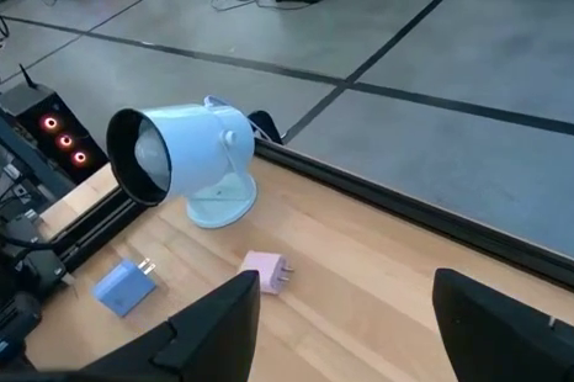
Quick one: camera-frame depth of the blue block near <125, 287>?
47.0cm
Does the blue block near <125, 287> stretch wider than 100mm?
No
